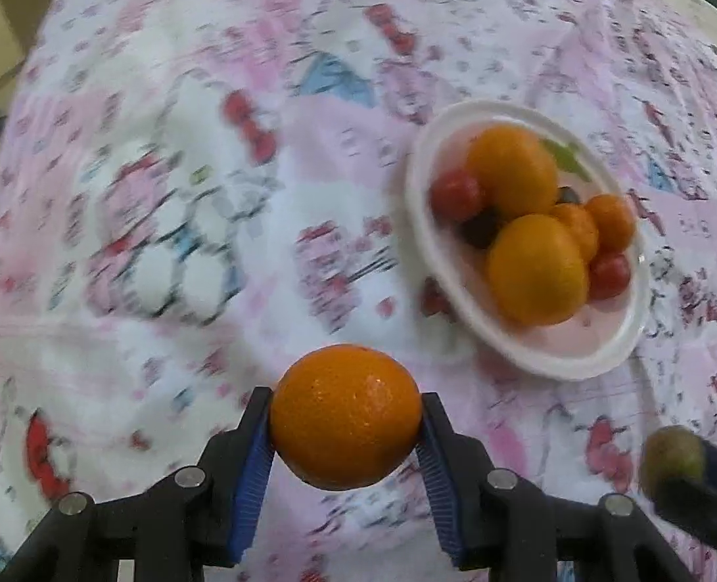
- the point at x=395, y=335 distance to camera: 20.2 centimeters
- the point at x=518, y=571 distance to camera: 5.0 centimeters
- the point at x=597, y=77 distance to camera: 33.6 centimeters
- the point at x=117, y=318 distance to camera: 15.5 centimeters
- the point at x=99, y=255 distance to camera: 16.5 centimeters
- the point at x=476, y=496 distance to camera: 7.2 centimeters
